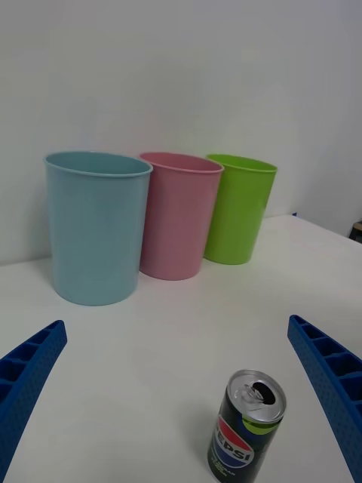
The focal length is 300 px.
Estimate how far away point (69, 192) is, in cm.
40.4
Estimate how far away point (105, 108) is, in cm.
54.8
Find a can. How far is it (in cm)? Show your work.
Location: (246, 436)
Edges: (217, 420), (273, 437)
Apparent span = √((273 - 217)² + (437 - 420)²) = 59 px
Real span ≈ 5.0 cm
Depth = focal length · real span / apparent span = 300 · 5.0 / 59 = 25.4 cm
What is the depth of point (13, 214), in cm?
53.8
